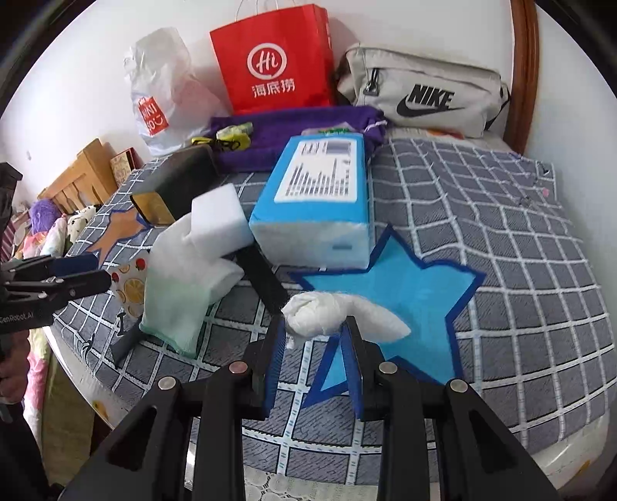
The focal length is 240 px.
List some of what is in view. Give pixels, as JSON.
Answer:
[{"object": "white wall", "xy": [77, 58]}]

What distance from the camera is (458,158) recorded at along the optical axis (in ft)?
0.99

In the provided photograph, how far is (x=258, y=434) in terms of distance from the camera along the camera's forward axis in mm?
123

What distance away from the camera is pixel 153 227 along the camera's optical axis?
0.936ft

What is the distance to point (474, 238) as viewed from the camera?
0.624 ft

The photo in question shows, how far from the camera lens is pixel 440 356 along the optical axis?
0.451 ft

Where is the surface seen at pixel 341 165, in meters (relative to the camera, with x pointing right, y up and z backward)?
(0.025, 0.087, -0.200)

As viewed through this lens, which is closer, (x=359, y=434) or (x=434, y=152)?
(x=359, y=434)

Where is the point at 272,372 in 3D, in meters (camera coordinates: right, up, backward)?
(-0.014, -0.040, -0.079)

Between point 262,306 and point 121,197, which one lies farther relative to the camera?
point 121,197

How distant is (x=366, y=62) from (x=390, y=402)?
1.665 ft

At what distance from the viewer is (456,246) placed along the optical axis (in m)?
0.18

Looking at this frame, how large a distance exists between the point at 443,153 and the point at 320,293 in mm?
334

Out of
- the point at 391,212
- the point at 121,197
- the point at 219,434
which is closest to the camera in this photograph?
the point at 219,434

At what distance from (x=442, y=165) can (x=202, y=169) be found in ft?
1.13

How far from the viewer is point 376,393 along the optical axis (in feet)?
0.22

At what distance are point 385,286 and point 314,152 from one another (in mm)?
146

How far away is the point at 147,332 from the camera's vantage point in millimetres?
171
